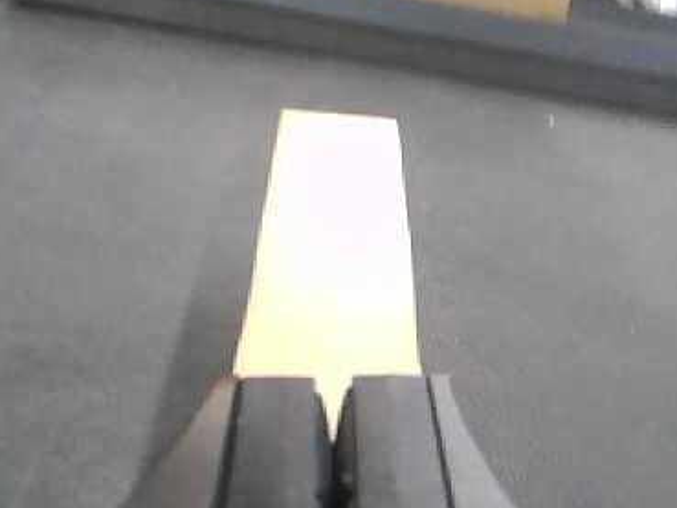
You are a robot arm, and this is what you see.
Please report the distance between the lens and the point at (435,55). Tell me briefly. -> 0.924 metres or so.
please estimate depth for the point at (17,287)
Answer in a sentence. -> It's roughly 0.520 metres from the lens.
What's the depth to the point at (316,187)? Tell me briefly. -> Looks like 0.353 metres.
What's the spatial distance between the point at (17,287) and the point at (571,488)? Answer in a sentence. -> The distance is about 0.319 metres.
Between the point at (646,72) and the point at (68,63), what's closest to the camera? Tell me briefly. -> Should be the point at (68,63).
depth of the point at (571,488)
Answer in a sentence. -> The point at (571,488) sits about 0.465 metres away.
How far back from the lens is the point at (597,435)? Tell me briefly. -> 0.502 metres from the camera.
